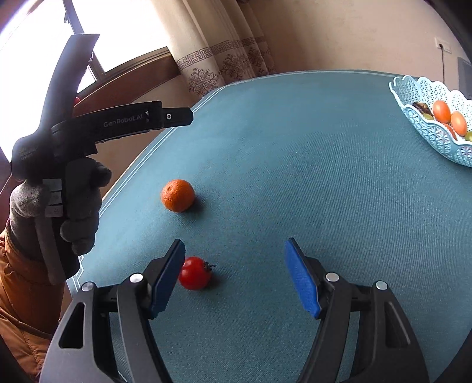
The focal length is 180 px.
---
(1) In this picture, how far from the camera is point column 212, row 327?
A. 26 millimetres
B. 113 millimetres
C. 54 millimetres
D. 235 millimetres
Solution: B. 113 millimetres
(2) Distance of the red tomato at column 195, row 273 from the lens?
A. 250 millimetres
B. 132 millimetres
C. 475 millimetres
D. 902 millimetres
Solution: B. 132 millimetres
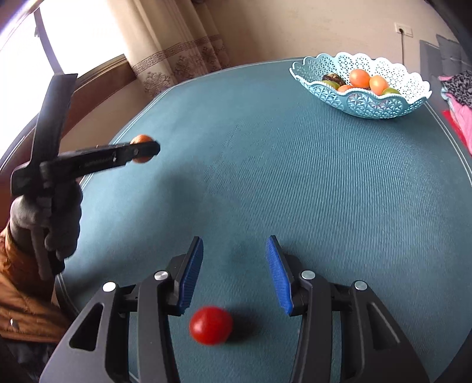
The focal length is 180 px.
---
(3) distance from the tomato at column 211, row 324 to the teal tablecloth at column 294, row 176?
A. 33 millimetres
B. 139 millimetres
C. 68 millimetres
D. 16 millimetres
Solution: B. 139 millimetres
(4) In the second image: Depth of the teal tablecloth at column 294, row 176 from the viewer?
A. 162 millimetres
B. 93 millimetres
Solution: A. 162 millimetres
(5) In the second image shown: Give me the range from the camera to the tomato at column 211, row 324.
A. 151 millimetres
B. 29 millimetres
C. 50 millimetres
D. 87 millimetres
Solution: D. 87 millimetres
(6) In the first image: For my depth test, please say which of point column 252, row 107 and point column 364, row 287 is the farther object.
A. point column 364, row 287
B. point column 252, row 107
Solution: B. point column 252, row 107
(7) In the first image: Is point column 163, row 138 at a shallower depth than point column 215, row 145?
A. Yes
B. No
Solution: B. No
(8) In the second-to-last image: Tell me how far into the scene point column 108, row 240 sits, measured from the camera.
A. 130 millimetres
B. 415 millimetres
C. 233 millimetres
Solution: C. 233 millimetres
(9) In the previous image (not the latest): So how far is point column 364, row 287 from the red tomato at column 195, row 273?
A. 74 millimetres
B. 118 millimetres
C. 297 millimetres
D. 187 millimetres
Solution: B. 118 millimetres
